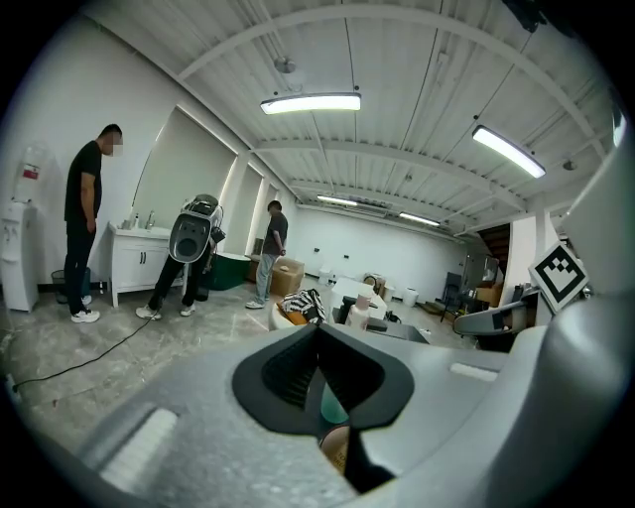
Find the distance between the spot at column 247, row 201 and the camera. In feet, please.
10.9 feet
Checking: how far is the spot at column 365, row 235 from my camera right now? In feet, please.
15.3 feet
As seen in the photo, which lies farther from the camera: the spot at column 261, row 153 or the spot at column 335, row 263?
the spot at column 335, row 263
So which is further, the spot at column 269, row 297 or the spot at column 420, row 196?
the spot at column 420, row 196
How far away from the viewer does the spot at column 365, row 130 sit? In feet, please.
5.9 feet
